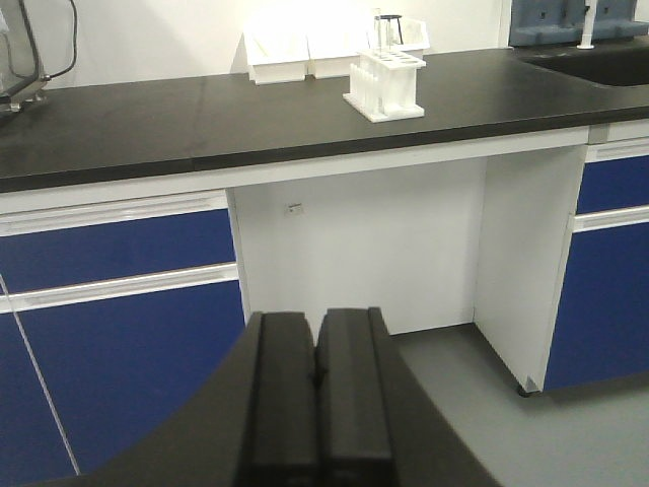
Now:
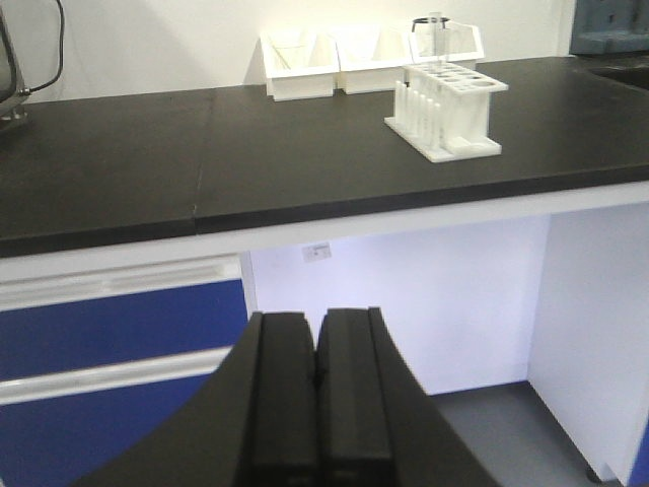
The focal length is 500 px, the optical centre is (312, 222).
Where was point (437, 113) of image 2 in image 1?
[376, 85]
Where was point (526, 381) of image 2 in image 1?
[473, 323]
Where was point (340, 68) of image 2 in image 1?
[310, 56]
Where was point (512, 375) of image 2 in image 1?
[461, 318]
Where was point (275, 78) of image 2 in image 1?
[255, 65]
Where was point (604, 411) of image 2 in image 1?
[528, 335]
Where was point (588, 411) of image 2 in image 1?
[518, 338]
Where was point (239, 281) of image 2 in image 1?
[226, 211]
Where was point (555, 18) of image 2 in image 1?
[495, 16]
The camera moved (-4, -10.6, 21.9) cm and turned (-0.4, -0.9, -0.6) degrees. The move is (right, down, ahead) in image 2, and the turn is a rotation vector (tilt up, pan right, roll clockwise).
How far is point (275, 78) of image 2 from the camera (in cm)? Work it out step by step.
In image 1: (255, 65)
Lens distortion: small
Corrected for the turn = (255, 65) rotated by (0.4, 0.9, 0.6) degrees = (264, 61)
Shift in y = 61 - 78 = -17 px
Pixels from centre = 61 - 222 = -161 px
Depth = (focal length · move down - pixels from centre · move ahead) / shift = (500 · (-10.6) - (-161) · 21.9) / (-17) = (-5300 - (-3525.9)) / (-17) = -1774.1 / (-17) = 104.4 cm
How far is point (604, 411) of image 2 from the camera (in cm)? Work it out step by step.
In image 1: (528, 335)
Lens distortion: small
Corrected for the turn = (528, 335) rotated by (0.4, 0.9, 0.6) degrees = (536, 334)
Shift in y = 334 - 411 = -77 px
Pixels from centre = 334 - 222 = 112 px
Depth = (focal length · move down - pixels from centre · move ahead) / shift = (500 · (-10.6) - 112 · 21.9) / (-77) = (-5300 - 2452.8) / (-77) = -7752.8 / (-77) = 100.7 cm
